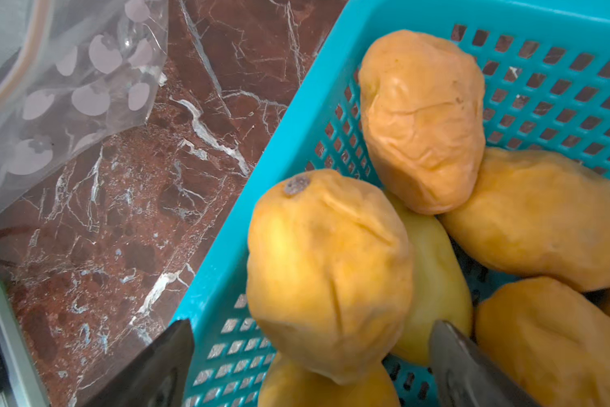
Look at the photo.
Query: need distance the teal basket near x=593, y=57 to the lumpy orange oval potato near x=419, y=79
Result: 3.2 in
Query: Compared to 4 in, is the bright yellow wrinkled potato near x=330, y=262 wider? Answer yes or no.
Result: No
Query: Which is closer to where the photo was taken from, the teal basket or the bright yellow wrinkled potato near x=330, y=262?
Result: The bright yellow wrinkled potato
